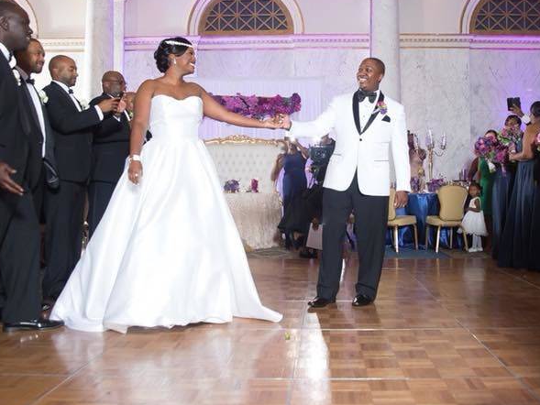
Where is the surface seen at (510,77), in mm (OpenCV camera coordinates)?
(4735, -2466, 11534)

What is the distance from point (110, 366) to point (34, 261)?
1.14 m

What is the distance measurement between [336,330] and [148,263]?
1.21 m

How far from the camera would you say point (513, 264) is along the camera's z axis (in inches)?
263

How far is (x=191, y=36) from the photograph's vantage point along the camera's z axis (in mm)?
12069

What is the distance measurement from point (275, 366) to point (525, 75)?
10.4m

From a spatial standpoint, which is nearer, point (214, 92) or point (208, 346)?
point (208, 346)

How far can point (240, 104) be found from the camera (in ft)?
34.9

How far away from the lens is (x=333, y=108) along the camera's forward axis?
15.1ft

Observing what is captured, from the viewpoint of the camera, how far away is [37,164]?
3.96 metres

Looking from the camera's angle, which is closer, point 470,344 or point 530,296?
point 470,344

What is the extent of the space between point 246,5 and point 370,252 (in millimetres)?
8800

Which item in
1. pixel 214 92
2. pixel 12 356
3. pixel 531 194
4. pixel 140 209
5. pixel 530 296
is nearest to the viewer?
pixel 12 356

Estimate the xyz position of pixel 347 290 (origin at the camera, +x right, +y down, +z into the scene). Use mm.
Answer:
(696, 777, 5385)

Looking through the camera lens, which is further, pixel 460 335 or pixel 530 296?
pixel 530 296

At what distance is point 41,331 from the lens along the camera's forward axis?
3.86 m

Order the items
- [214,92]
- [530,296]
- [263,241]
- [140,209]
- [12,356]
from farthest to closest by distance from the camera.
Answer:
[214,92] → [263,241] → [530,296] → [140,209] → [12,356]

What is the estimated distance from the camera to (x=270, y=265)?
717 cm

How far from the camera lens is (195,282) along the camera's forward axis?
386 cm

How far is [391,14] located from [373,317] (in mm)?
8230

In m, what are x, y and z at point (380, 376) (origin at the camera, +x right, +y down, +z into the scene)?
(0.51, 0.80, 2.79)

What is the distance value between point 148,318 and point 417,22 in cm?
968

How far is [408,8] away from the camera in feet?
38.0
